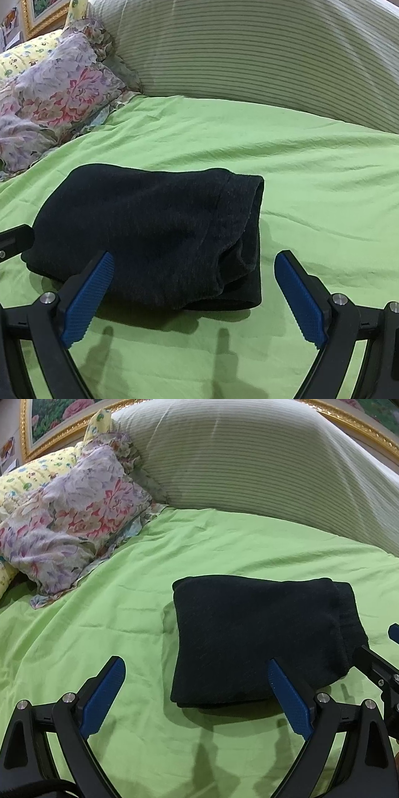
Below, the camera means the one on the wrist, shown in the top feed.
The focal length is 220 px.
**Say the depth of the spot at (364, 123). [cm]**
About 35.3 cm

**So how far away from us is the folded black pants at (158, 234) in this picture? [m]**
About 0.180 m

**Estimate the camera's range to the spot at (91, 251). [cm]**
About 17.4 cm

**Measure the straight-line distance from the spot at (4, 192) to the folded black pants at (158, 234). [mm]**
About 361 mm

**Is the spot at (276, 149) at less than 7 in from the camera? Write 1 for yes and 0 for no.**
0

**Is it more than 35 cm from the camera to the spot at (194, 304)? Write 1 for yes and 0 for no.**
0

